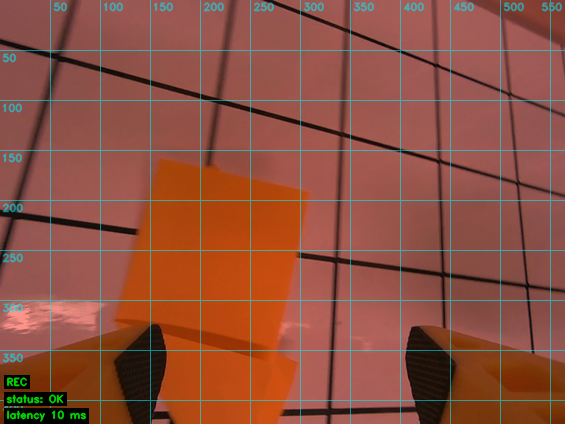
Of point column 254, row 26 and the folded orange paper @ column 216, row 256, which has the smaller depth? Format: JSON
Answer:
{"estimate": "folded orange paper @ column 216, row 256"}
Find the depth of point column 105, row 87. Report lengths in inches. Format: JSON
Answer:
{"estimate_in": 8.7}
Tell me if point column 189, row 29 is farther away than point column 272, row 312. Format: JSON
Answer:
{"estimate": true}
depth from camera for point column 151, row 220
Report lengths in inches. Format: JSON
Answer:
{"estimate_in": 8.2}
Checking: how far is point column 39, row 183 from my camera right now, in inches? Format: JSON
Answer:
{"estimate_in": 7.7}
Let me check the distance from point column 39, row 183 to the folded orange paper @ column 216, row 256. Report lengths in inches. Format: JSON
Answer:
{"estimate_in": 4.3}
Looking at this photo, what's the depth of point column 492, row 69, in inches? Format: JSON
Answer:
{"estimate_in": 14.3}
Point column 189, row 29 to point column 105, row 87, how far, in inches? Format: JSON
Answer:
{"estimate_in": 2.9}
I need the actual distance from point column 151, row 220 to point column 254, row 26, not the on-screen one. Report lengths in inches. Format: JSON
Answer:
{"estimate_in": 6.7}
